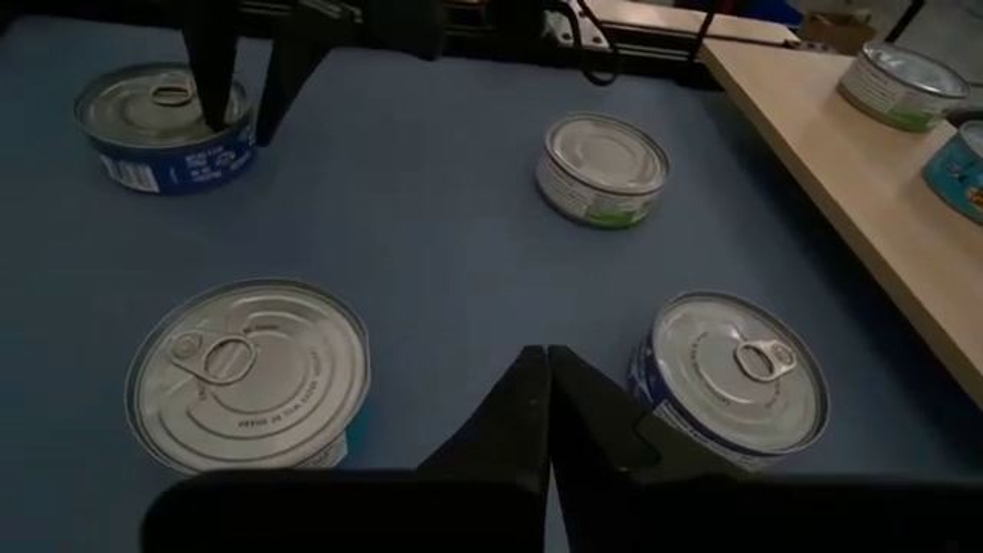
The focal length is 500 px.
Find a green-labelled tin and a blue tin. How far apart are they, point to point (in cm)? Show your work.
Green-labelled tin: pixel (607, 166), depth ≈ 31.5 cm
Blue tin: pixel (736, 377), depth ≈ 23.0 cm
Offset in the image plane ≈ 12.4 cm
Depth offset = 31.5 - 23.0 = 8.5 cm
Total distance = sqrt(offset in the image plane^2 + depth offset^2) = sqrt(12.4^2 + 8.5^2) = 15.0 cm
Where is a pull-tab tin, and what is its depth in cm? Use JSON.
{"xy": [248, 377], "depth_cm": 18.8}
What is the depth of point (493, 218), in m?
0.311
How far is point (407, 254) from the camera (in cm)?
28.1
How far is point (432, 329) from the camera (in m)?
0.252
